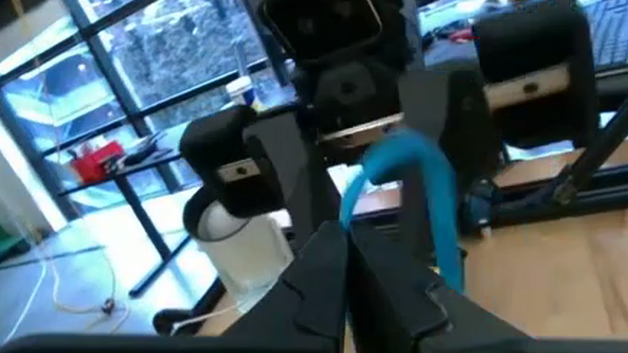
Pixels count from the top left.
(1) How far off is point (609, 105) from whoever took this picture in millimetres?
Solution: 753
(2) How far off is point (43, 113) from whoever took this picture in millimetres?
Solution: 4435
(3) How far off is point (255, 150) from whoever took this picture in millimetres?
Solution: 216
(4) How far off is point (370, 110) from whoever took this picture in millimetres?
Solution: 219
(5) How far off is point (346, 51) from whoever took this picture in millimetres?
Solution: 220
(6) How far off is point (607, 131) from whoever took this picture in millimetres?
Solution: 543
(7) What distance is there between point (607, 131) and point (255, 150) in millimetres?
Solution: 491
